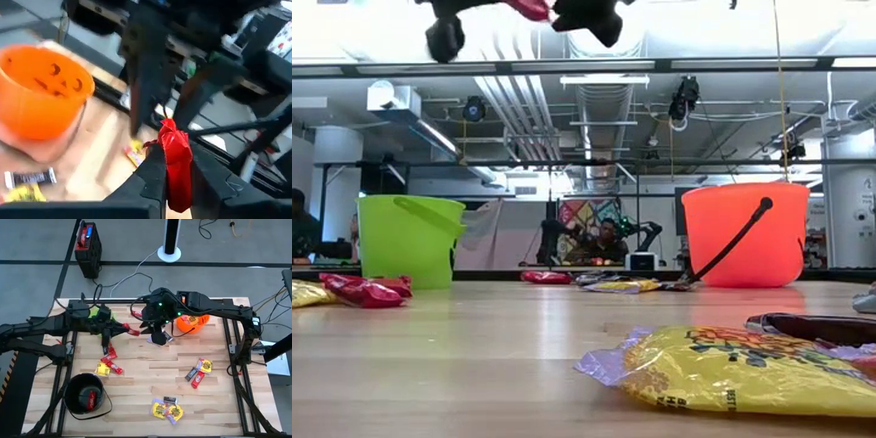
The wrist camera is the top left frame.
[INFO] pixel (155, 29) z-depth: 15.3 centimeters
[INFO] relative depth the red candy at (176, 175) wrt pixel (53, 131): -37.8 centimeters
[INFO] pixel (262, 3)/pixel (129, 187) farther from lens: pixel (262, 3)
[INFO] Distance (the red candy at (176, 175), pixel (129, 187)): 3.1 centimeters
